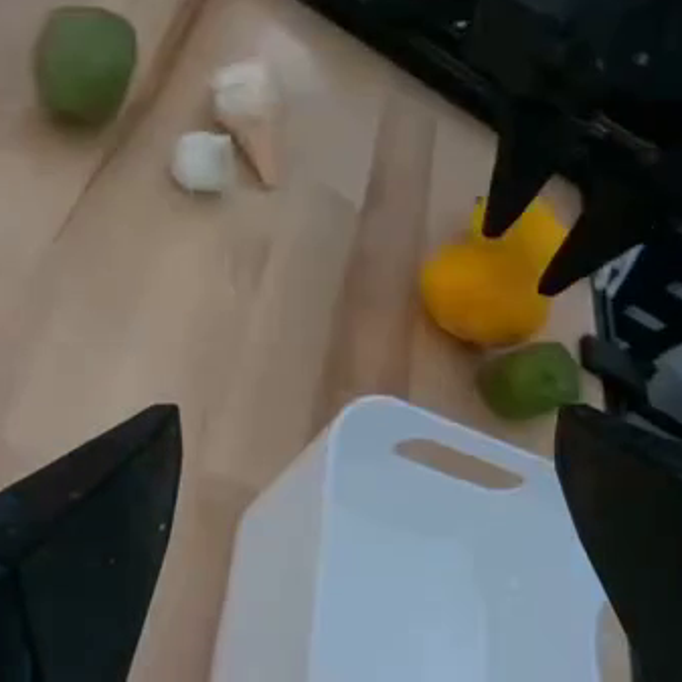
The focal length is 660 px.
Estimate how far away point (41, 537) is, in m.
0.063
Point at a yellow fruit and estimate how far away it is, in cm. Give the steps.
Pixel: (484, 304)
Opposite edges: (439, 253), (524, 339)
Apparent span = √((524 - 439)² + (339 - 253)²) = 121 px
Real span ≈ 6.6 cm
Depth = focal length · real span / apparent span = 660 · 6.6 / 121 = 36.0 cm
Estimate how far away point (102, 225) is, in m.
0.292
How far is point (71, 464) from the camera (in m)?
0.081
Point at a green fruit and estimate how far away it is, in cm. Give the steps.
Pixel: (83, 53)
Opposite edges: (74, 120), (92, 8)
Apparent span = √((92 - 74)² + (120 - 8)²) = 113 px
Real span ≈ 5.1 cm
Depth = focal length · real span / apparent span = 660 · 5.1 / 113 = 29.8 cm
